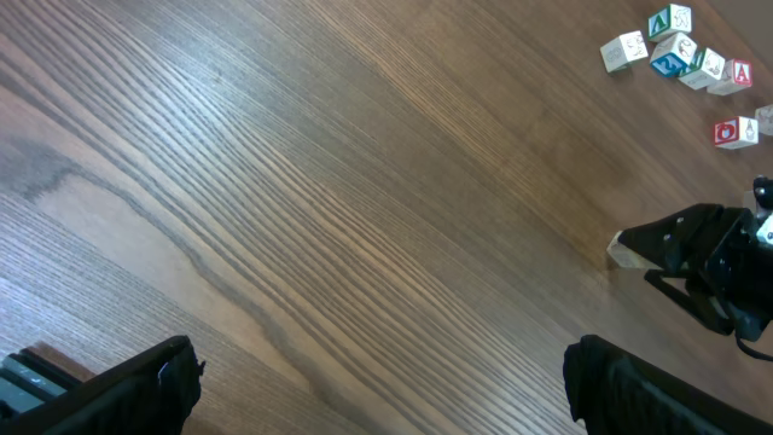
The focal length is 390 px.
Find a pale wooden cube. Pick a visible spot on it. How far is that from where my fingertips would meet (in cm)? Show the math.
Where the fingertips would meet: pixel (383, 357), depth ≈ 9.5 cm
Pale wooden cube: pixel (702, 74), depth ≈ 45.7 cm
Ahead = object depth - fingertip depth = 45.7 - 9.5 = 36.2 cm
Right of the fingertips ≈ 37.2 cm
Down from the fingertips ≈ -20.4 cm
Straight-line distance = sqrt(ahead^2 + right^2 + down^2) = sqrt(36.2^2 + 37.2^2 + (-20.4)^2) = 55.8 cm
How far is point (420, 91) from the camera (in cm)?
38.6
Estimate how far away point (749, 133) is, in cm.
46.3
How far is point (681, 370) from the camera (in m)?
0.44
